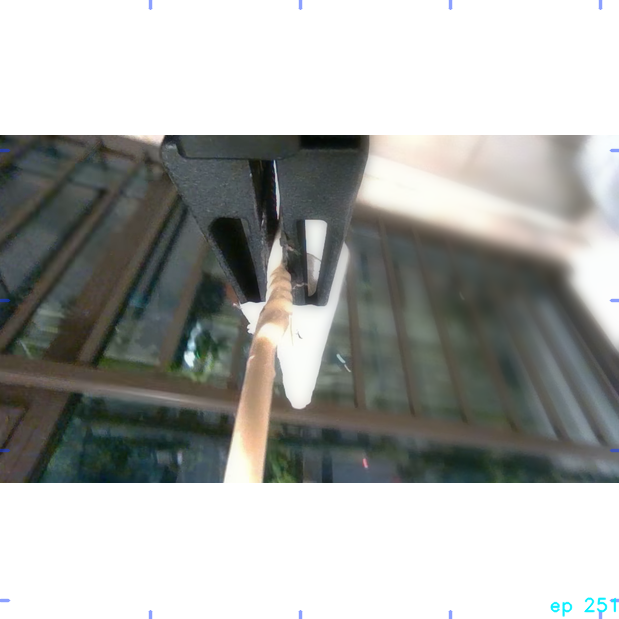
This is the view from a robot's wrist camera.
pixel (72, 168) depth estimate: 94.5 cm
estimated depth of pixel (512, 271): 131.1 cm
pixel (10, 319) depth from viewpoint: 62.7 cm
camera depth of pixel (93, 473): 53.3 cm
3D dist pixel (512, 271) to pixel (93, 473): 139.3 cm
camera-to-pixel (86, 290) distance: 72.0 cm
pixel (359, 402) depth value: 71.3 cm
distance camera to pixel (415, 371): 83.5 cm
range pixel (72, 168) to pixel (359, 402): 94.3 cm
